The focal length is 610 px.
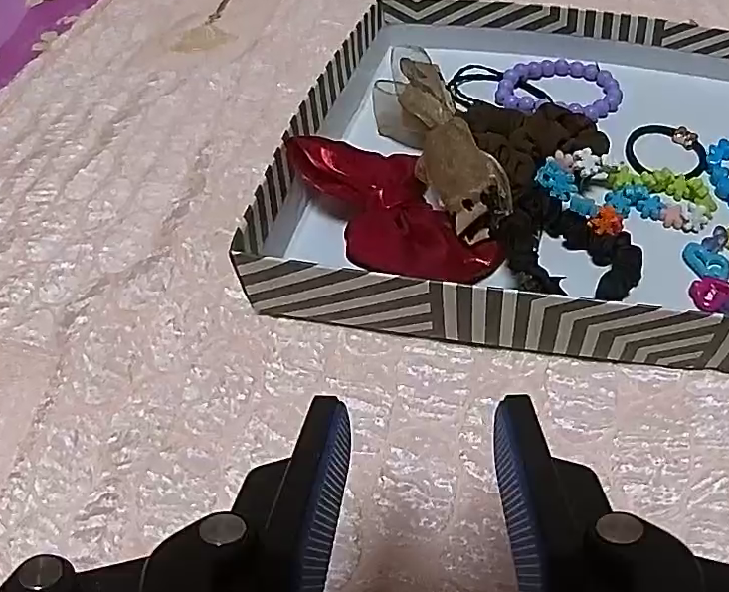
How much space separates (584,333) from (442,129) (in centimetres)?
11.3

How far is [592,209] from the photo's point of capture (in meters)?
0.244

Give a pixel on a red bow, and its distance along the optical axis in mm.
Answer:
(400, 212), 244 mm

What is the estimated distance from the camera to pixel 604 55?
0.339m

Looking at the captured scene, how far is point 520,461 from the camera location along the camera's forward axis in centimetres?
9.6

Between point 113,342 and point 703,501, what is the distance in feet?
0.800

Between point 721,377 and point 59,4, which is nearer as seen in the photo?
point 721,377

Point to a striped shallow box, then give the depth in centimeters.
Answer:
[624,333], 20.0 centimeters

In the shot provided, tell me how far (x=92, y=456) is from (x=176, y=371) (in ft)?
0.164

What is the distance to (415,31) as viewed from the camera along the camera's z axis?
366 millimetres

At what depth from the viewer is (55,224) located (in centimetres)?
31.5

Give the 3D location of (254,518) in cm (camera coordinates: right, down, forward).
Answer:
(-1.7, 3.4, 8.7)

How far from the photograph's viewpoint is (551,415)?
209 millimetres

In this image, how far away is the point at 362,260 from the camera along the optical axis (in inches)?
8.51

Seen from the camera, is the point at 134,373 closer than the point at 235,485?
No

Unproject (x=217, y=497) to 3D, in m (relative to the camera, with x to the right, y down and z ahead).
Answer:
(-0.053, 0.072, 0.206)

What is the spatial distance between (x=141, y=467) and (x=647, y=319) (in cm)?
19.1

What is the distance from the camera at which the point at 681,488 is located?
0.600ft
